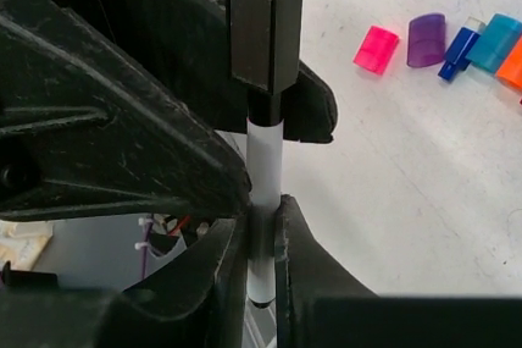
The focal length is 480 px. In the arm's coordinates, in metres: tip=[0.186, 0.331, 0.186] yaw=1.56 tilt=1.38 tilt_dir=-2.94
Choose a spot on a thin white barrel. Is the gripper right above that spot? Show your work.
Thin white barrel: pixel (265, 148)
Where the gripper would land: (265, 208)
Error right in the image ≈ 0.027 m
Error up in the image ≈ 0.004 m
Image right, in the arm's axes = (cos(yaw), sin(yaw)) = (cos(1.56), sin(1.56)) = (0.011, 1.000)
Image up, in the arm's axes = (-sin(yaw), cos(yaw)) = (-1.000, 0.011)
Move = error right × image right + error up × image up = 0.027 × (0.011, 1.000) + 0.004 × (-1.000, 0.011) = (-0.004, 0.027) m
New position = tip + move = (0.186, 0.331) + (-0.004, 0.027) = (0.182, 0.358) m
Distance to move = √((-0.004)² + 0.027²) = 0.027 m
Lined up (within 0.02 m)? 0.027 ≥ 0.02, so no
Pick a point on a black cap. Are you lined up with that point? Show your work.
Black cap: pixel (266, 36)
Where the gripper would land: (265, 208)
Error right in the image ≈ 0.048 m
Error up in the image ≈ 0.018 m
Image right, in the arm's axes = (cos(yaw), sin(yaw)) = (cos(1.56), sin(1.56)) = (0.011, 1.000)
Image up, in the arm's axes = (-sin(yaw), cos(yaw)) = (-1.000, 0.011)
Move = error right × image right + error up × image up = 0.048 × (0.011, 1.000) + 0.018 × (-1.000, 0.011) = (-0.017, 0.048) m
New position = tip + move = (0.186, 0.331) + (-0.017, 0.048) = (0.169, 0.379) m
Distance to move = √((-0.017)² + 0.048²) = 0.051 m
Lined up (within 0.02 m)? 0.051 ≥ 0.02, so no
